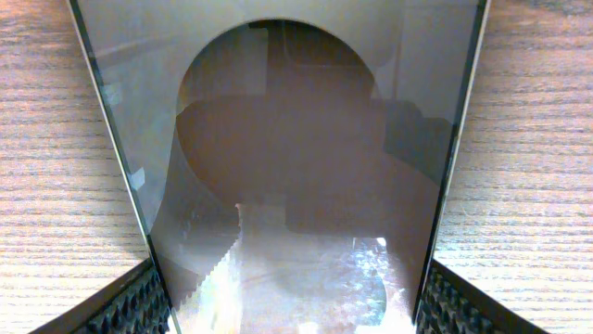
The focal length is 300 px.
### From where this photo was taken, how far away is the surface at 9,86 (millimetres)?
approx. 71 millimetres

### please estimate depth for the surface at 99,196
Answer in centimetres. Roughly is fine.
approx. 8 centimetres

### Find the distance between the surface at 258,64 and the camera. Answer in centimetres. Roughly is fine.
approx. 7 centimetres

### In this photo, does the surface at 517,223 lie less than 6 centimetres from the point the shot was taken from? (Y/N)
N

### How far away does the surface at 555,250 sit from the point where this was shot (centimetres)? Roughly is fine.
approx. 9 centimetres

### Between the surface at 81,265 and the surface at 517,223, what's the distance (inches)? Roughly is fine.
approx. 5 inches

